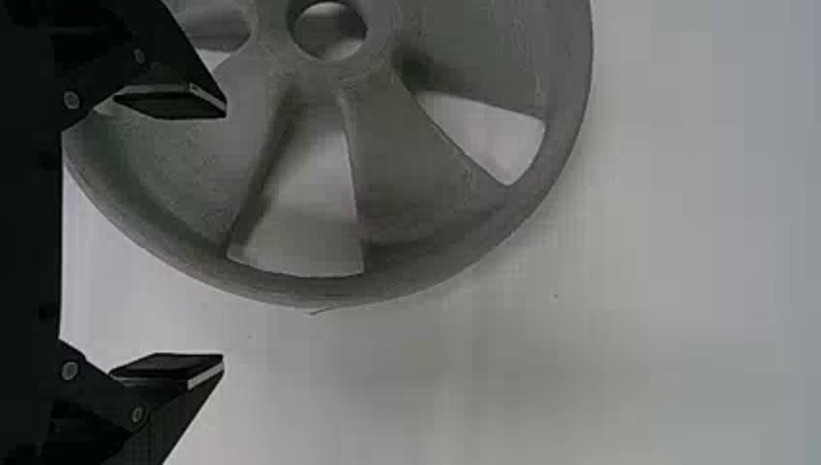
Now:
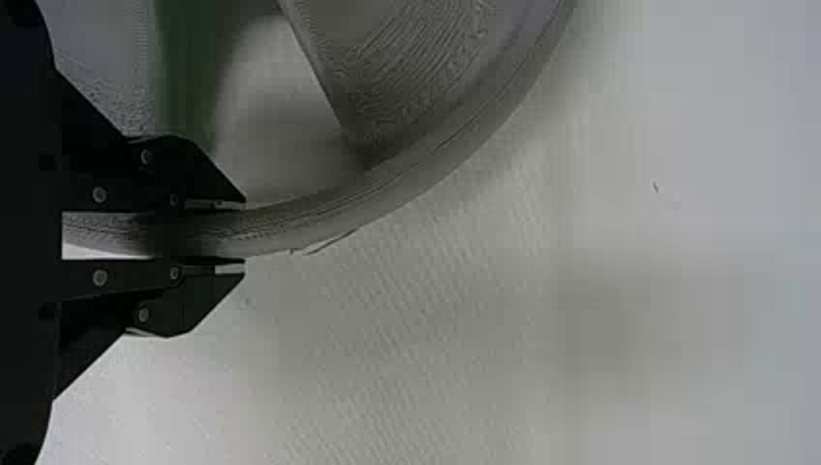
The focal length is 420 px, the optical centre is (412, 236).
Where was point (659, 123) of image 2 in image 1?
[565, 249]
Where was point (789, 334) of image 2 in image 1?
[633, 413]
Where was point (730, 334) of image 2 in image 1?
[593, 408]
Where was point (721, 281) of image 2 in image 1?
[592, 369]
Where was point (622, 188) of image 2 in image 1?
[532, 293]
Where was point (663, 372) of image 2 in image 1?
[541, 430]
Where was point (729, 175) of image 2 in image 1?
[608, 294]
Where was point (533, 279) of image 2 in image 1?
[459, 349]
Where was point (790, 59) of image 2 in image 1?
[660, 218]
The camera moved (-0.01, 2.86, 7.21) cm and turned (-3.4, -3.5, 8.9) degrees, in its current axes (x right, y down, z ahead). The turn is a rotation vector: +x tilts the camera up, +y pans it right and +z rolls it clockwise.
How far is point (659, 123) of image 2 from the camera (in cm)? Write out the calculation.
Same point in image 1: (565, 249)
Lens distortion: small
With the camera's turn undone = (565, 249) rotated by (3.4, 3.5, -8.9) degrees = (593, 198)
Shift in y = 198 − 123 = 75 px
Pixels from centre = 198 − 236 = -38 px
Depth = (focal length × move down − pixels from centre × move ahead) / shift = (420 × 2.86 − (-38) × 7.21) / 75 = (1201.2 − (-273.98)) / 75 = 1475.18 / 75 = 19.7 cm
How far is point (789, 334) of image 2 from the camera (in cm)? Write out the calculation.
Same point in image 1: (633, 413)
Lens distortion: small
With the camera's turn undone = (633, 413) rotated by (3.4, 3.5, -8.9) degrees = (685, 352)
Shift in x = 685 − 789 = -104 px
Pixels from centre = 685 − 412 = 273 px
Depth = (focal length × move right − pixels from centre × move ahead) / shift = (420 × (-0.01) − 273 × 7.21) / (-104) = (-4.2 − 1968.33) / (-104) = -1972.53 / (-104) = 19.0 cm
